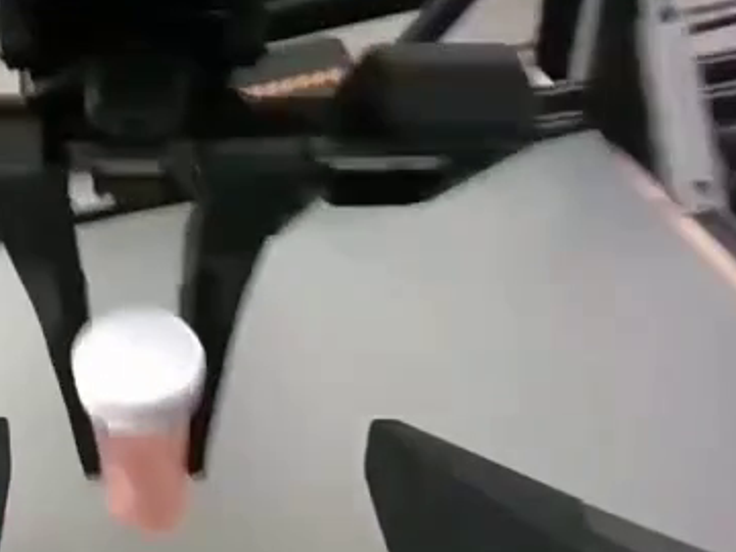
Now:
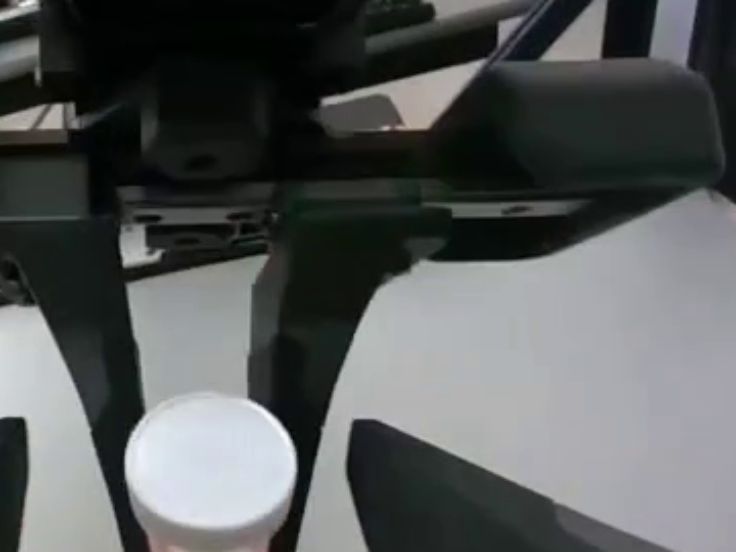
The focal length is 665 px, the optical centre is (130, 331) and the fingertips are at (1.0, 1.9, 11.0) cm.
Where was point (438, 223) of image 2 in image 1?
[324, 174]
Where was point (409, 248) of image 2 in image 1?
[301, 194]
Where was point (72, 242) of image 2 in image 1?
[29, 190]
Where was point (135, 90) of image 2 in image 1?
[81, 64]
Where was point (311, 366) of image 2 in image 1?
[224, 295]
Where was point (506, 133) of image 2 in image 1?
[378, 103]
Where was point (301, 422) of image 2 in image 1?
[212, 335]
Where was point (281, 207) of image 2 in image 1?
[200, 160]
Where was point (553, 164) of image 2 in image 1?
[413, 128]
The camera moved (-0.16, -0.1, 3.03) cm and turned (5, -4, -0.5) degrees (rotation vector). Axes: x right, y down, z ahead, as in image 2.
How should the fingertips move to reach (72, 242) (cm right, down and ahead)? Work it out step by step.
In image 1: (29, 190)
Lens distortion: small
Without the rotation = (29, 190) rotated by (-5, 4, 0.5) degrees = (78, 250)
Disparity in y = 250 - 242 = 8 px, too small to triangulate
Depth ≈ 12.2 cm
Right of the camera = (x - centre x) × depth / focal length = (72 - 130) × 12.2 / 665 = -1.1 cm
Down from the camera = (y - centre y) × depth / focal length = (242 - 331) × 12.2 / 665 = -1.6 cm
From the fingertips = (right, down, depth) - fingertips = (-1.1, -1.6, 12.2) - (1.0, 1.9, 11.0) = (-2.1, -3.5, 1.2) cm
Between the fingers? no
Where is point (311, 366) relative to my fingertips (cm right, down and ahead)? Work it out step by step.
In image 1: (224, 295)
Lens distortion: small
Without the rotation = (224, 295) rotated by (-5, 4, 0.5) degrees = (272, 354)
Disparity in x = 272 - 311 = -39 px
Pixels from centre = 272 - 130 = 142 px
Depth = (focal length × move right - pixels from centre × move ahead) / disparity = (665 × (-0.16) - 142 × 3.03) / (-39) = (-106.4 - 430.26) / (-39) = -536.66 / (-39) = 13.8 cm
Right of the camera = (x - centre x) × depth / focal length = (311 - 130) × 13.8 / 665 = 3.8 cm
Down from the camera = (y - centre y) × depth / focal length = (366 - 331) × 13.8 / 665 = 0.7 cm
From the fingertips = (right, down, depth) - fingertips = (3.8, 0.7, 13.8) - (1.0, 1.9, 11.0) = (2.8, -1.2, 2.8) cm
Between the fingers? no
